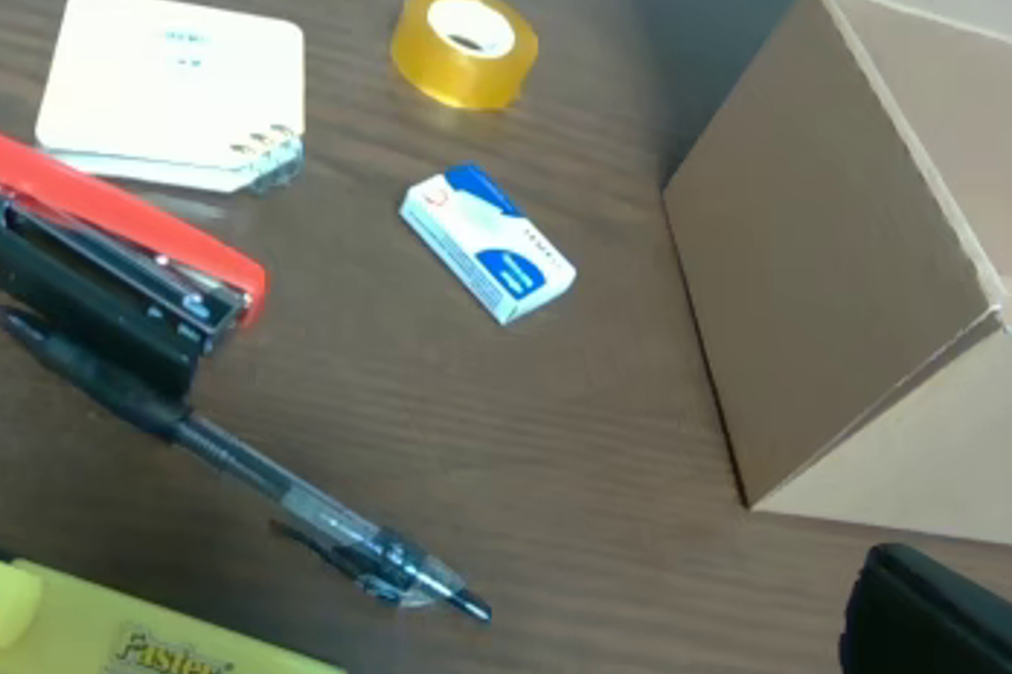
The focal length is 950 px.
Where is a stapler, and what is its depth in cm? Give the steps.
Position in the image: (138, 283)
Edge pixels: (27, 303), (101, 181)
Size in the image = √((101 - 27)² + (303 - 181)²) = 143 px
Real size ≈ 3.9 cm
Distance = focal length × real size / size in the image = 950 × 3.9 / 143 = 25.9 cm
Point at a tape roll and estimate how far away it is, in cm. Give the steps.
Position in the image: (466, 45)
Edge pixels: (400, 26), (527, 68)
Size in the image = √((527 - 400)² + (68 - 26)²) = 134 px
Real size ≈ 5.1 cm
Distance = focal length × real size / size in the image = 950 × 5.1 / 134 = 36.2 cm
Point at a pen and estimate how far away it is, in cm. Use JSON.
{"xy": [388, 565], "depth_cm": 22.7}
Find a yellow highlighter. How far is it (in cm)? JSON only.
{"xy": [129, 666], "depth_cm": 19.0}
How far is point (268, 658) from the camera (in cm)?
19.9
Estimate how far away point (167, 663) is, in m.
0.19
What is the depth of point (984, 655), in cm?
7.4
